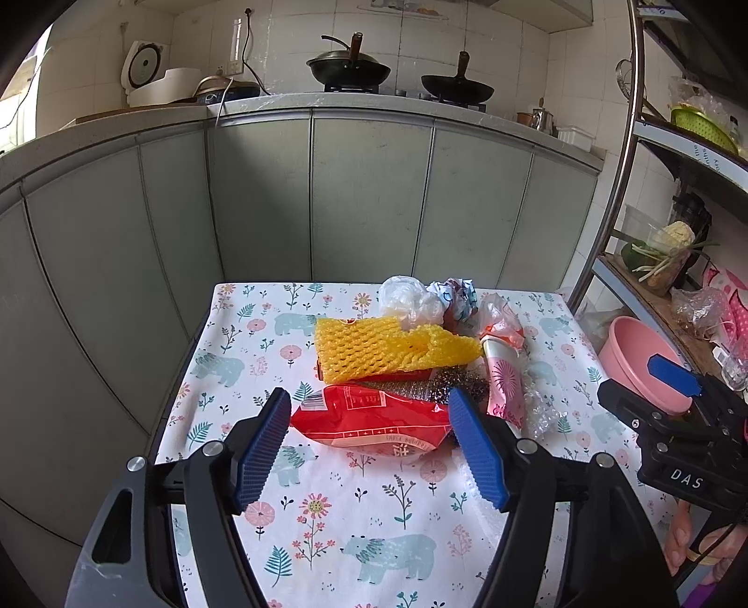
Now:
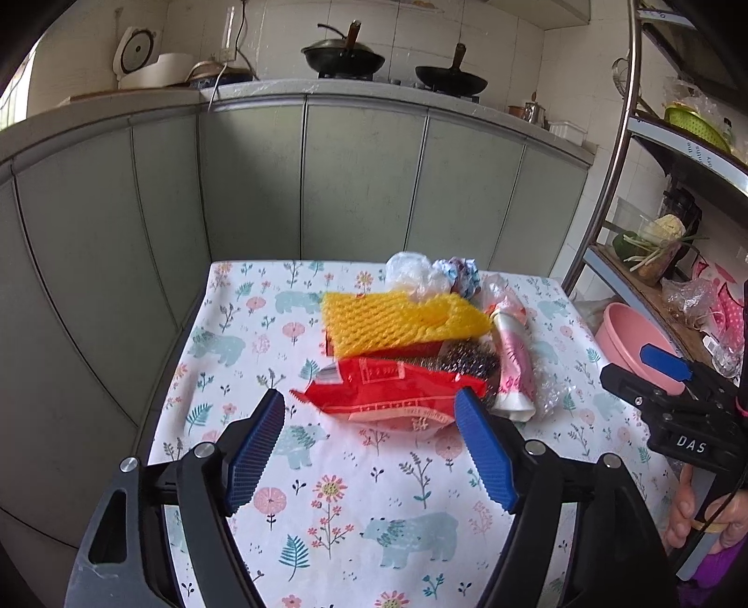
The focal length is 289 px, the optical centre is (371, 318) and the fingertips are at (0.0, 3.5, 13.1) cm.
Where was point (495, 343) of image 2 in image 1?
[486, 367]
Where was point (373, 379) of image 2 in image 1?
[357, 407]
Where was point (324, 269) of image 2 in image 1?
[323, 291]
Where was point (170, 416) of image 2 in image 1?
[173, 433]
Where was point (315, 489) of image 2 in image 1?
[301, 506]
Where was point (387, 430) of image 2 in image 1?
[373, 454]
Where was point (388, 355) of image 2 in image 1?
[377, 380]
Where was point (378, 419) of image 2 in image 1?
[361, 444]
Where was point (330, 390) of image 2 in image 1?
[315, 416]
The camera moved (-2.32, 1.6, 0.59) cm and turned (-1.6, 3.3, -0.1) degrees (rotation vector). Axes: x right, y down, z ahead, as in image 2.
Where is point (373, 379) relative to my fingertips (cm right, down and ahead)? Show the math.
Same point in image 1: (357, 407)
Lens distortion: small
With the camera's turn undone = (357, 407) rotated by (1.6, -3.3, 0.1) degrees = (340, 399)
Parallax in x = 340 − 373 = -33 px
Pixels from centre = 340 − 371 = -31 px
Depth = (focal length × move right − pixels from centre × move ahead) / parallax = (289 × (-2.32) − (-31) × 0.59) / (-33) = (-670.48 − (-18.29)) / (-33) = -652.19 / (-33) = 19.8 cm
Right of the camera = (x − centre x) × depth / focal length = (373 − 371) × 19.8 / 289 = 0.1 cm
Down from the camera = (y − centre y) × depth / focal length = (379 − 318) × 19.8 / 289 = 4.2 cm
Offset = (right, down, depth) − fingertips = (0.1, 4.2, 19.8) − (0.0, 3.5, 13.1) = (0.1, 0.7, 6.7) cm
Between the fingers? no
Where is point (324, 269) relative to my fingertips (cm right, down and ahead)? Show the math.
Same point in image 1: (323, 291)
Lens distortion: small
With the camera's turn undone = (323, 291) rotated by (1.6, -3.3, 0.1) degrees = (306, 282)
Parallax in x = 306 − 324 = -18 px
Pixels from centre = 306 − 371 = -65 px
Depth = (focal length × move right − pixels from centre × move ahead) / parallax = (289 × (-2.32) − (-65) × 0.59) / (-18) = (-670.48 − (-38.35)) / (-18) = -632.13 / (-18) = 35.1 cm
Right of the camera = (x − centre x) × depth / focal length = (324 − 371) × 35.1 / 289 = -5.7 cm
Down from the camera = (y − centre y) × depth / focal length = (269 − 318) × 35.1 / 289 = -6.0 cm
Offset = (right, down, depth) − fingertips = (-5.7, -6.0, 35.1) − (0.0, 3.5, 13.1) = (-5.7, -9.5, 22.0) cm
Between the fingers? no
